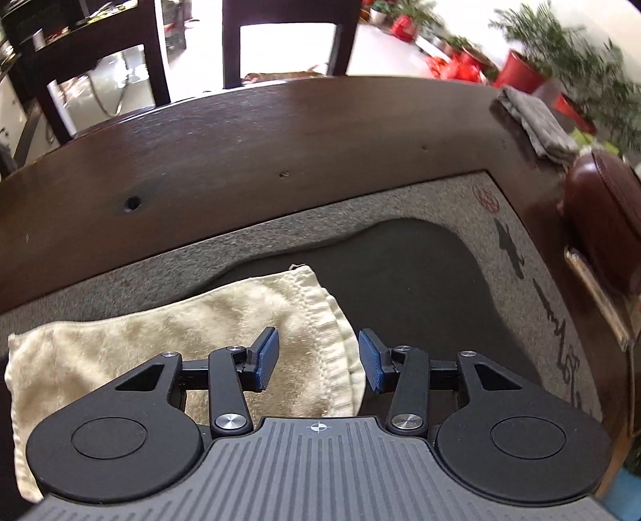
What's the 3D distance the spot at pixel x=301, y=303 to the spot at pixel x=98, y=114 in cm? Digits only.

178.7

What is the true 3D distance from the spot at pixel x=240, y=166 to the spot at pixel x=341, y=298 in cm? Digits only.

15.8

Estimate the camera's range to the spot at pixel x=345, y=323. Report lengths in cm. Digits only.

22.0

